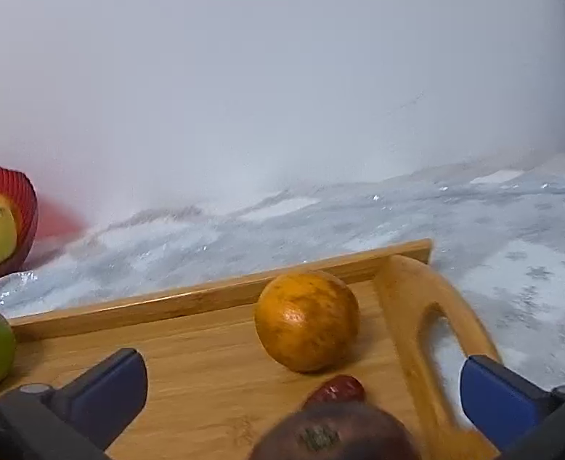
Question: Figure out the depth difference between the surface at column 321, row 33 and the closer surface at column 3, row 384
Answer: 291 mm

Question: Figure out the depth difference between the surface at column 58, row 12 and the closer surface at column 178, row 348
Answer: 278 mm

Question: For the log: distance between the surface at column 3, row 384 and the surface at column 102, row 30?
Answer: 458 mm

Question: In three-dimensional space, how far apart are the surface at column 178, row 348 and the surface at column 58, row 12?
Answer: 496 mm

